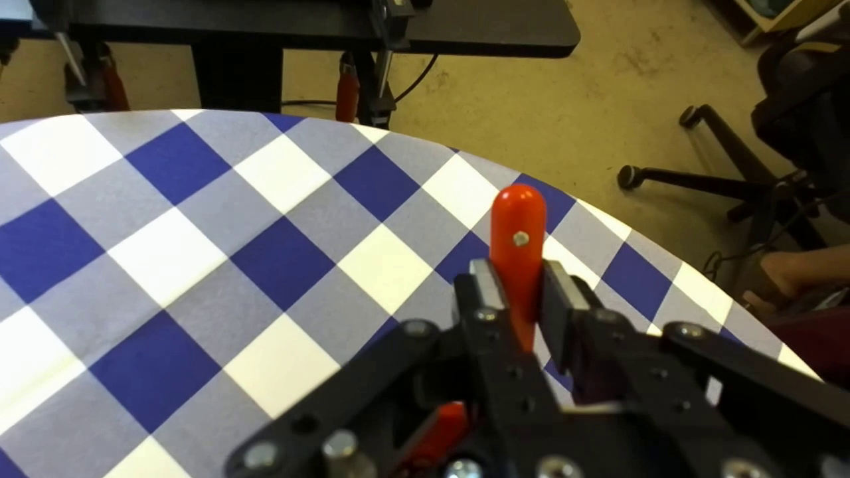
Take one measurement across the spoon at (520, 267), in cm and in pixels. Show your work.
Actual span ≈ 1.6 cm
Opposite edges: (494, 266), (540, 268)
Span in pixels = √((540 - 494)² + (268 - 266)²) = 46 px
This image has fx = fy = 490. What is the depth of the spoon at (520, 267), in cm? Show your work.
Distance from the camera = focal length × actual span / span in pixels = 490 × 1.6 / 46 = 17.0 cm
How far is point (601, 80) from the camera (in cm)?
171.7
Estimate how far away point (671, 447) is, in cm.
8.1
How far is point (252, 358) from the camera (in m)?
0.252
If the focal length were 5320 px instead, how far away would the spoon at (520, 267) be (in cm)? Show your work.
Distance from the camera = focal length × actual span / span in pixels = 5320 × 1.6 / 46 = 185.0 cm
